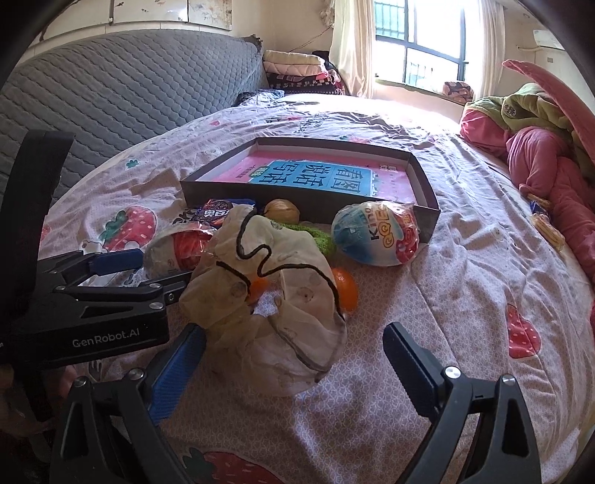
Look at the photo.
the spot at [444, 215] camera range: 23.8 centimetres
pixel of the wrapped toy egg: [175, 253]
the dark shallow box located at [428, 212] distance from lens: 18.6 centimetres
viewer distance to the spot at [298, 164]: 35.3 centimetres
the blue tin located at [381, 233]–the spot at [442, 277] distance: Not found
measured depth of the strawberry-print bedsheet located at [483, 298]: 14.2 centimetres
